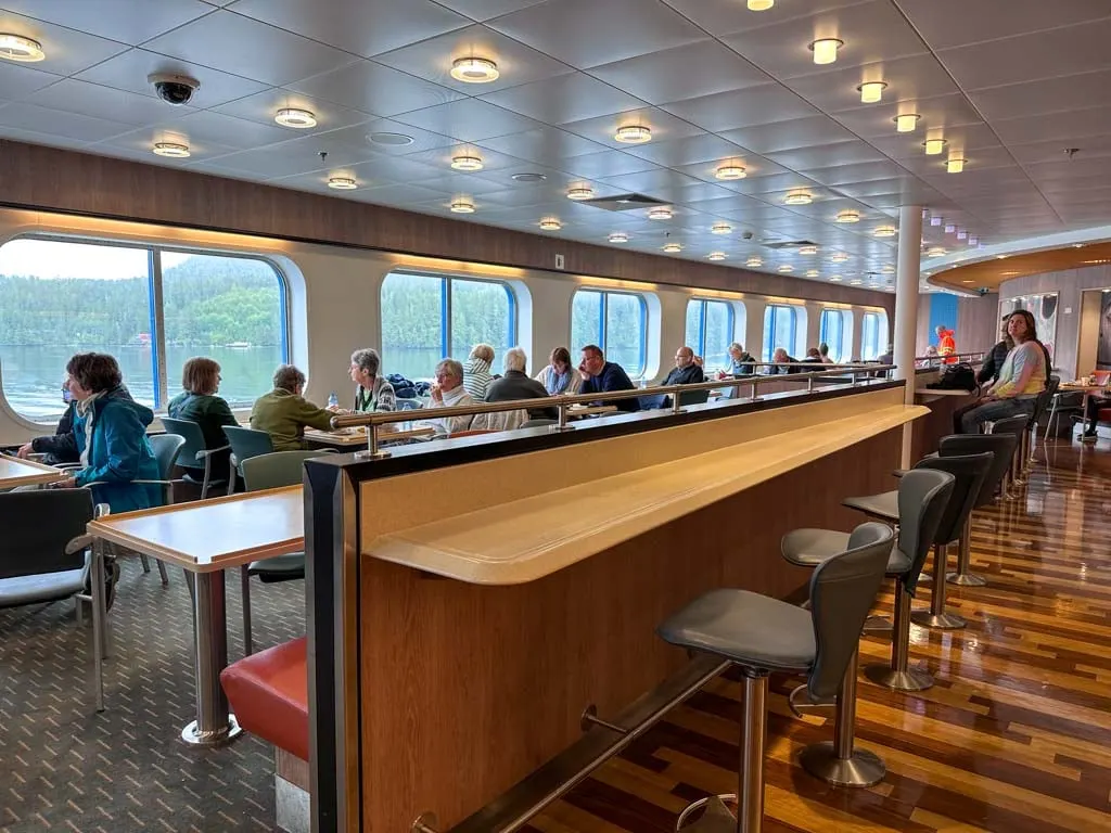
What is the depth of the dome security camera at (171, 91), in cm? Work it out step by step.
Opposite edges: (150, 82), (199, 86)
True size ≈ 25.9 cm
Apparent size = √((199 - 150)² + (86 - 82)²) = 49 px
Focal length ≈ 750 px
Distance = focal length × true size / apparent size = 750 × 25.9 / 49 = 396.4 cm
